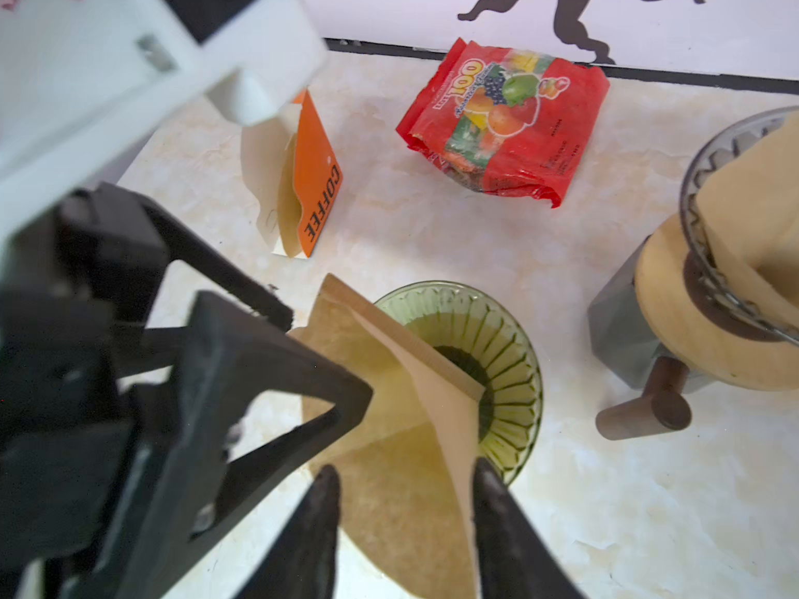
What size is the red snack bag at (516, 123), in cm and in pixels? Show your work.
Real span ≈ 18.2 cm
Endpoints: (415, 99), (587, 141)
Span in pixels = √((587 - 415)² + (141 - 99)²) = 177 px
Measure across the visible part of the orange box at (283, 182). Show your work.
Real span ≈ 9.6 cm
Endpoints: (254, 195), (336, 160)
Span in pixels = √((336 - 254)² + (195 - 160)²) = 89 px
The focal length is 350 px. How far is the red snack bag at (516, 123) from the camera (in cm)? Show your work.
Distance = focal length × real span / span in pixels = 350 × 18.2 / 177 = 36.0 cm
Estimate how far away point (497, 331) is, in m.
0.172
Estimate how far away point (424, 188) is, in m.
0.386
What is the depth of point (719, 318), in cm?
17.9
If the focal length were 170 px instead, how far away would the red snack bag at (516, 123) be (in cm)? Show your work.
Distance = focal length × real span / span in pixels = 170 × 18.2 / 177 = 17.5 cm
